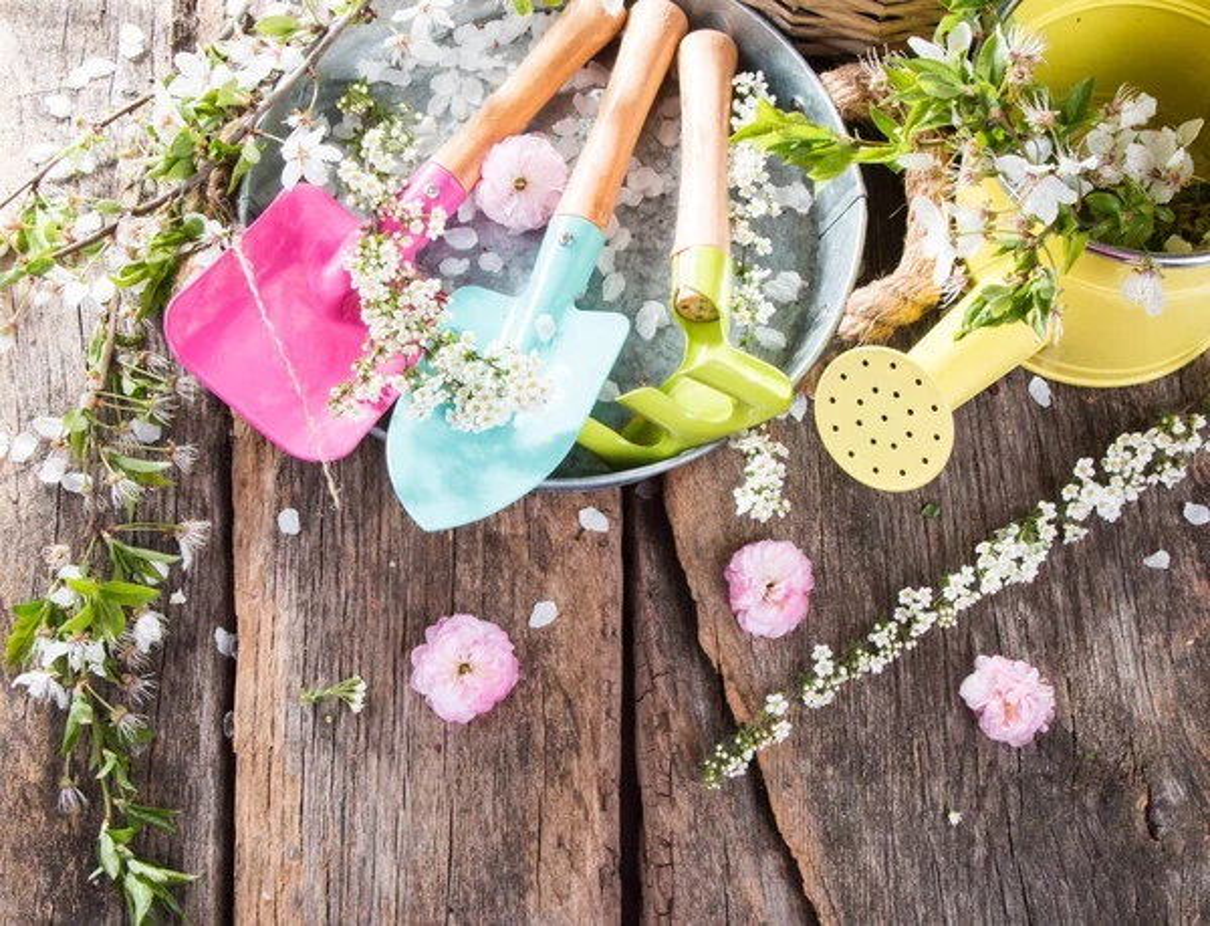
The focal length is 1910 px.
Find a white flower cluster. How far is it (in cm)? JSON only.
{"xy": [981, 577], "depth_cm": 69.4}
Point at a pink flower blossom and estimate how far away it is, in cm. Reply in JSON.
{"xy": [464, 668], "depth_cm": 66.2}
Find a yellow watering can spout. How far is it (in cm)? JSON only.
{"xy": [912, 398], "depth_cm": 65.0}
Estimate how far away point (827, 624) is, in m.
0.693
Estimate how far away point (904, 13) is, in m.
0.655
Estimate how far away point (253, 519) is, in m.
0.682
